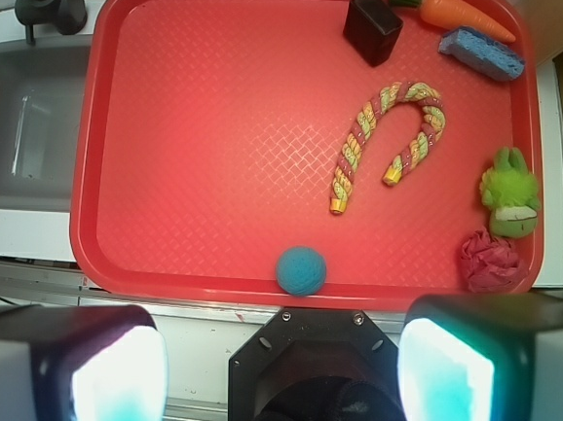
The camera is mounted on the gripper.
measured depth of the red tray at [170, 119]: 29.3 centimeters
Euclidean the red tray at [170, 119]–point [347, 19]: 18.2 centimeters
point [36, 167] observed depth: 29.9 centimeters
